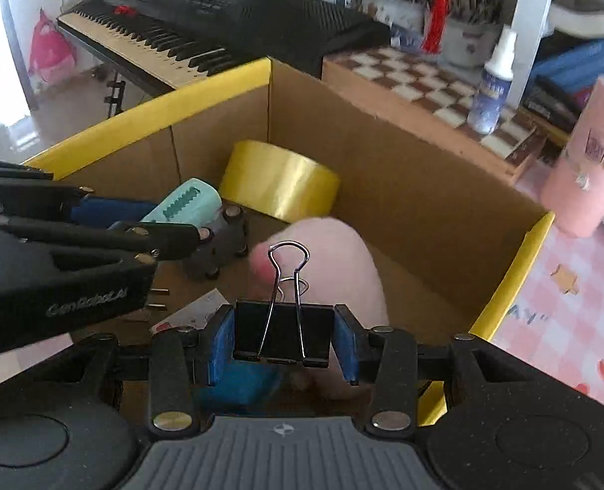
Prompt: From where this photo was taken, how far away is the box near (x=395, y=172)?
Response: 237 mm

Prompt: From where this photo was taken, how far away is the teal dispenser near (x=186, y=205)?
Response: 186 mm

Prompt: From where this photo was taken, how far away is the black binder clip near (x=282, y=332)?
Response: 131 mm

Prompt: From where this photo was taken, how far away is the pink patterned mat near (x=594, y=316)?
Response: 264 mm

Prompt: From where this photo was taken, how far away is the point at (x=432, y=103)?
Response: 383 mm

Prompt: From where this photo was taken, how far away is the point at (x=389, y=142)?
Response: 230 mm

